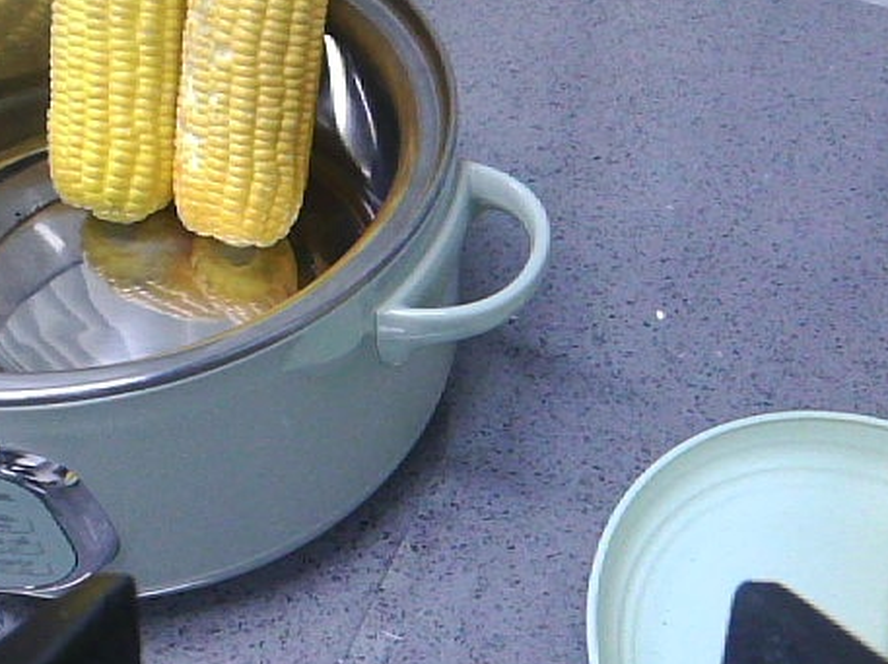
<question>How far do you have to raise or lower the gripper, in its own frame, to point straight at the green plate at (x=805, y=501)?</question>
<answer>down: 9.7cm</answer>
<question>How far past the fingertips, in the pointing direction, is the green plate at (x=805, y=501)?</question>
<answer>23.2cm</answer>
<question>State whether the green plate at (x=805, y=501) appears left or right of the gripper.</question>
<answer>right</answer>
